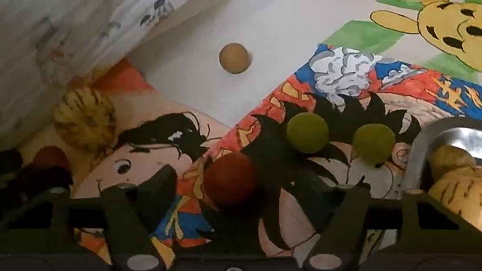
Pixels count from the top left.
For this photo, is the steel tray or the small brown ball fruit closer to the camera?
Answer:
The steel tray
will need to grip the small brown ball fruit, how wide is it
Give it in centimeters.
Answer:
2.9 cm
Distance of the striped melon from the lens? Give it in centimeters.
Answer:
8.6 cm
